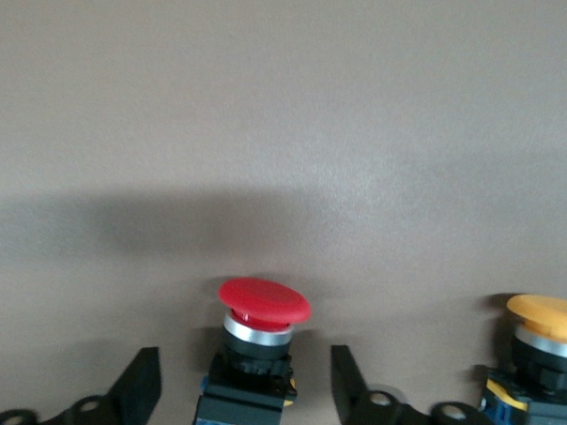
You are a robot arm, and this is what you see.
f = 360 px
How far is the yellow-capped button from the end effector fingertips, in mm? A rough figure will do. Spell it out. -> one hundred twenty-eight millimetres
